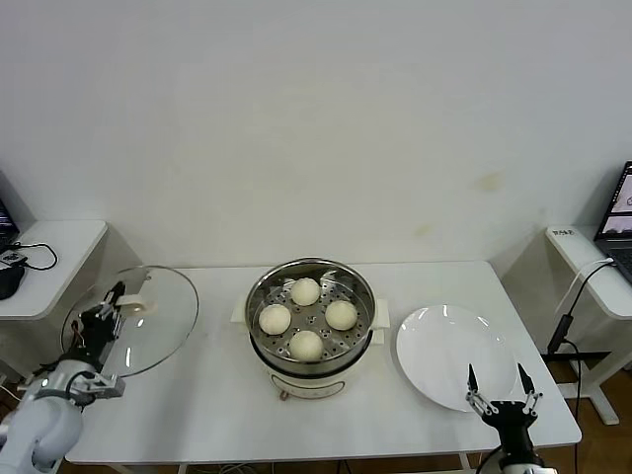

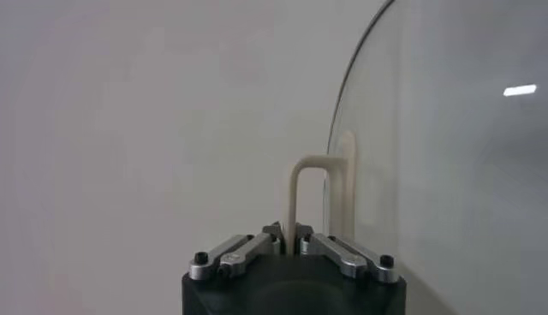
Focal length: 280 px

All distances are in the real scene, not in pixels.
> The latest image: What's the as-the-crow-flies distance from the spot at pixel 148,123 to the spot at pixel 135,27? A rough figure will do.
7 in
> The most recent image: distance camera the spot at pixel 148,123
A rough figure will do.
22 in
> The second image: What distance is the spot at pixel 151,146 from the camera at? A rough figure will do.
22 in
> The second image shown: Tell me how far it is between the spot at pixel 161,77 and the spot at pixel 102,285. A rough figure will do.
17 in
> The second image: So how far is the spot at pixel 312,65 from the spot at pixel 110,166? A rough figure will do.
18 in
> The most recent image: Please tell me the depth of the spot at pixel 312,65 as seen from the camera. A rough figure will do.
21 in
